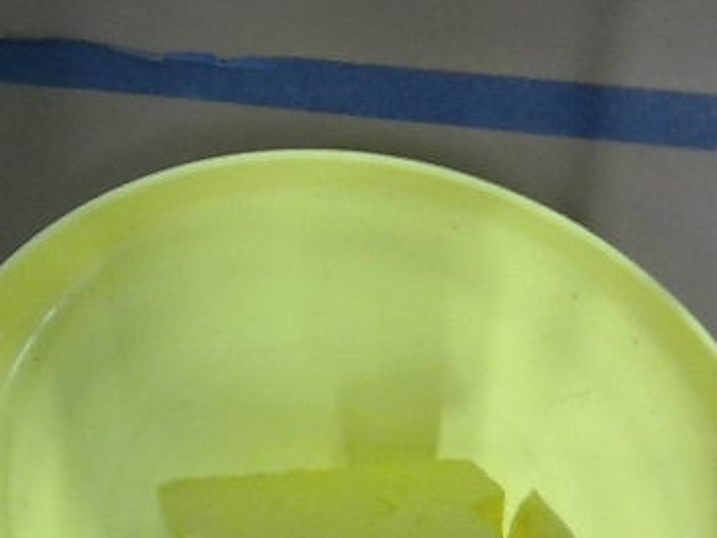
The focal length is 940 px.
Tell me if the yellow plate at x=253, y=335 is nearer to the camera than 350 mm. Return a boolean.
true

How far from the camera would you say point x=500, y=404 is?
Approximately 199 mm.

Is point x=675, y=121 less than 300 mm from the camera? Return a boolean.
true

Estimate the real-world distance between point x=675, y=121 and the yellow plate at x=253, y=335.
Roughly 95 mm.

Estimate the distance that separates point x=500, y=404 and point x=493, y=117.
~59 mm

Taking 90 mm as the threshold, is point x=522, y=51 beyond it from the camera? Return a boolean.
true

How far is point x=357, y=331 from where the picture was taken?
199 mm.

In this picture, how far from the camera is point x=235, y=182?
About 192 mm.

